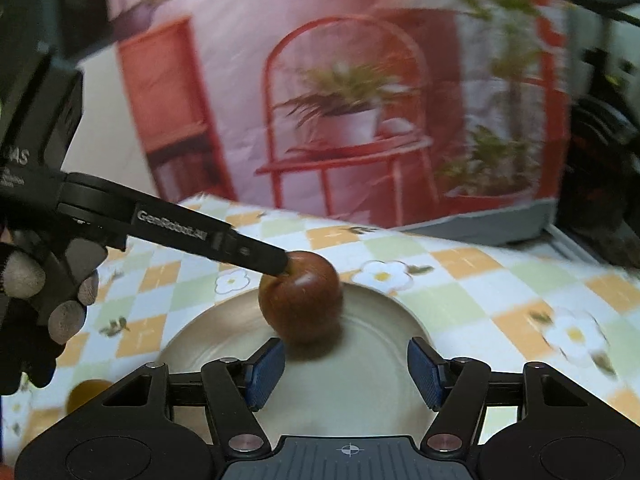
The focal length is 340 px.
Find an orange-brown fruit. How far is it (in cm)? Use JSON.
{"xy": [299, 303], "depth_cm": 21.9}
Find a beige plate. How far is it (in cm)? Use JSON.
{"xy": [355, 388], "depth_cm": 20.9}
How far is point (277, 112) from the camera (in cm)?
74.1
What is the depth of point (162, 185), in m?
0.766
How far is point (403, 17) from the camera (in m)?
0.656
